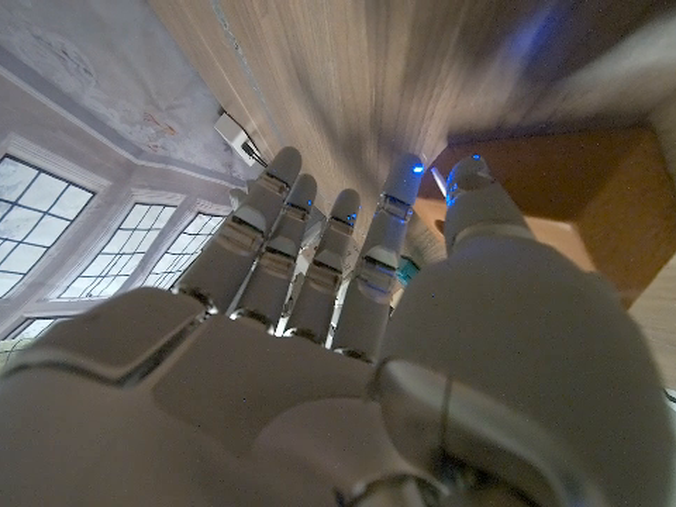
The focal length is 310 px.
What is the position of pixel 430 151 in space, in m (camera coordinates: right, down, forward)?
(0.061, -0.063, 0.217)

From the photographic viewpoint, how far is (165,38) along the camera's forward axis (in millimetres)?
554

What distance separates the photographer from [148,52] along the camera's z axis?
0.540 metres

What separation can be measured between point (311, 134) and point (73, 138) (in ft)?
1.422

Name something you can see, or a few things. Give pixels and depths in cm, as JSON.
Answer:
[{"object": "wooden block", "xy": [575, 211], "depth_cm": 10.0}]

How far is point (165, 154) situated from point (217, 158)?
177mm

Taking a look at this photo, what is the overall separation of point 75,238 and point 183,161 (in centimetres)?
28.9

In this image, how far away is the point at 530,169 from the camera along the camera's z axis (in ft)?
0.408

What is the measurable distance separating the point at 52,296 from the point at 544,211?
3.048 feet

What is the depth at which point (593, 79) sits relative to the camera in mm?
108

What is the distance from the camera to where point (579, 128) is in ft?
0.407

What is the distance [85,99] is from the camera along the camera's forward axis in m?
0.493

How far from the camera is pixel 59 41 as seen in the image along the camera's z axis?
0.423 meters

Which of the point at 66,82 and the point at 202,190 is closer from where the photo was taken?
the point at 66,82

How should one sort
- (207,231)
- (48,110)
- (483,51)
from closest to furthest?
1. (483,51)
2. (48,110)
3. (207,231)

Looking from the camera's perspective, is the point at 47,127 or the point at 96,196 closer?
the point at 47,127

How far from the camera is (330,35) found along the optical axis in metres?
0.199

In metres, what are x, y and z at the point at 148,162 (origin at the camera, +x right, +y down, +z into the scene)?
(-0.425, -0.187, 0.683)
